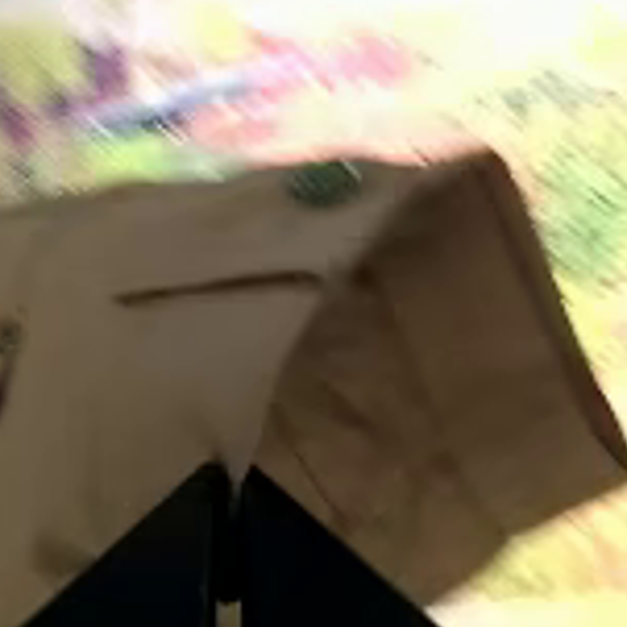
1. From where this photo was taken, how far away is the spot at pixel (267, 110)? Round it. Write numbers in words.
Thirty-one centimetres.
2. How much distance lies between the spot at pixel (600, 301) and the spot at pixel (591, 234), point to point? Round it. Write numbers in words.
Two centimetres.
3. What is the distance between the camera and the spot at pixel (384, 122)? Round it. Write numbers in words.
Thirty centimetres.
